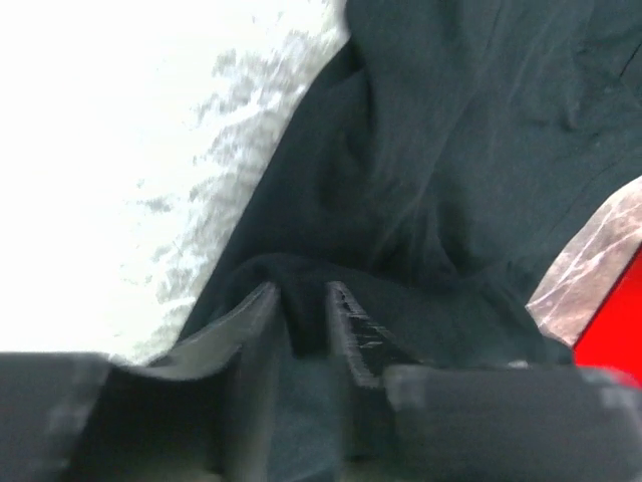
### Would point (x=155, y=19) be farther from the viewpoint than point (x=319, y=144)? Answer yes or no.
No.

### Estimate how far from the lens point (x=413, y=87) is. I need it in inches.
6.9 inches.

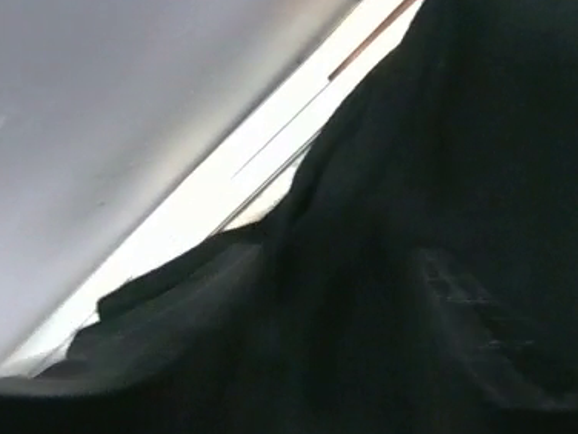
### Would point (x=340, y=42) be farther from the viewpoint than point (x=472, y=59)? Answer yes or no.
Yes.

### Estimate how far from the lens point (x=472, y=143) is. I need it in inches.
6.7 inches.

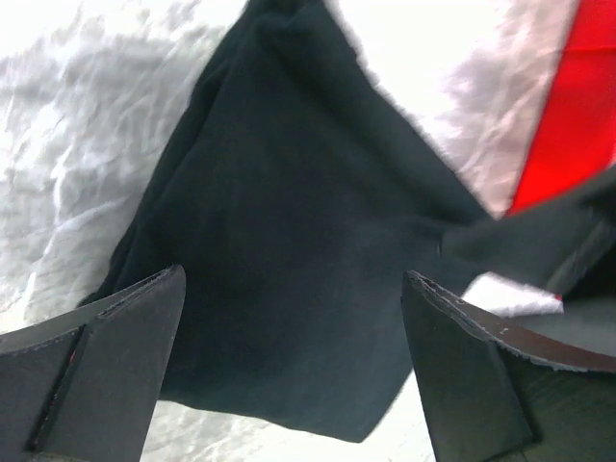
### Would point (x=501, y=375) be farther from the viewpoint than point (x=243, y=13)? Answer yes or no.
No.

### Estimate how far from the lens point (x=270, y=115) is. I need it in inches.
7.6 inches.

